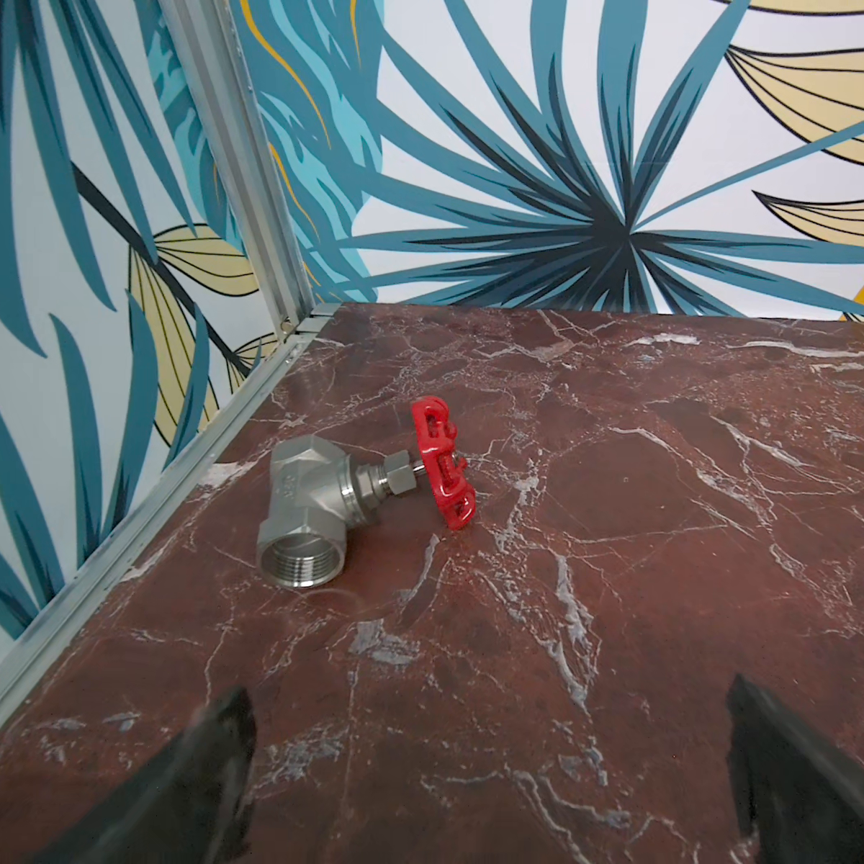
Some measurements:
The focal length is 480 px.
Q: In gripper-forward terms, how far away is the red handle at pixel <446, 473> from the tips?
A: The axial distance from the jaws to the red handle at pixel <446, 473> is 5 inches.
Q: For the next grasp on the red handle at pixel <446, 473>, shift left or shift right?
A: The side of the gripper that the red handle at pixel <446, 473> is on is the left.
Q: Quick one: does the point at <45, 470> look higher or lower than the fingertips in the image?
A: The point at <45, 470> is higher in the image.
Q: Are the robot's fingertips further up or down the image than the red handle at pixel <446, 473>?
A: In the image, the robot's fingertips appear further down.
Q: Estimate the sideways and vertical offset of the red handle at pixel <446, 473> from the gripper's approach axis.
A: Aligning the claw with the red handle at pixel <446, 473> in the end effector's frame takes 1 inch to the left and 1 inch down.
